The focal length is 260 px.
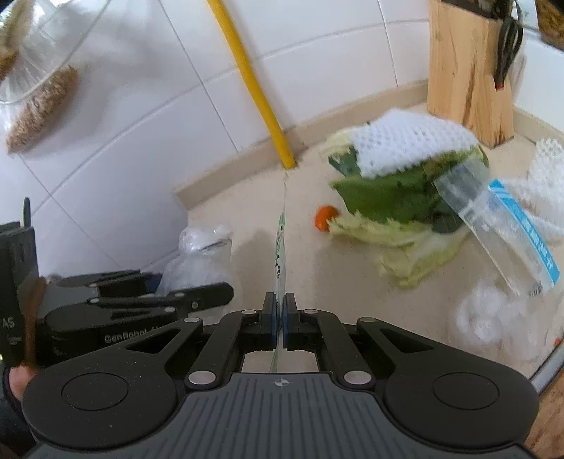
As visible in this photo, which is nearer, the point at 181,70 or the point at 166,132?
the point at 181,70

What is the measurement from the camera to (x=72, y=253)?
394 millimetres

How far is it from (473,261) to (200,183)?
38.0cm

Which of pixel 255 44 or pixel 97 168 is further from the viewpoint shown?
pixel 97 168

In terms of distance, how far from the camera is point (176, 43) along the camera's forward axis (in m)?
0.262

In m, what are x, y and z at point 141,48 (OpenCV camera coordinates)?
(-0.188, -0.254, 0.246)

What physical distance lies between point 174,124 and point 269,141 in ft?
0.483

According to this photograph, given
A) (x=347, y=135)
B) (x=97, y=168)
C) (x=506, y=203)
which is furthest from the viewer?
(x=97, y=168)

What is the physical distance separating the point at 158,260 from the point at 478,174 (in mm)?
516

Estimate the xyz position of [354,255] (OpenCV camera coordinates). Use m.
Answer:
(0.071, 0.016, 0.255)

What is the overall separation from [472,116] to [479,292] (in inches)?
10.54

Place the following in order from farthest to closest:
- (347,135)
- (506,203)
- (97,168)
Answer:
(97,168) > (347,135) > (506,203)

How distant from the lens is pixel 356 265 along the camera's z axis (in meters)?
0.247

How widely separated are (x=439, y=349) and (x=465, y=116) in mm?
391

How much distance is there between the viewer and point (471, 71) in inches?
9.16

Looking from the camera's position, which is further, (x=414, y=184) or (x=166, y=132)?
(x=166, y=132)

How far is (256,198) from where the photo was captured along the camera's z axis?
1.212ft

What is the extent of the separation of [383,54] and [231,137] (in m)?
0.300

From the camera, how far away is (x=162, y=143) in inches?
13.69

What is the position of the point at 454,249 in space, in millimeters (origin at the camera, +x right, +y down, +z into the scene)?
(160, 10, 209)

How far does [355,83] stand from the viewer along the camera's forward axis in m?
0.375

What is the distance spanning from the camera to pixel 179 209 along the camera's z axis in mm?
427

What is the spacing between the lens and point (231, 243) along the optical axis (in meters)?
0.236
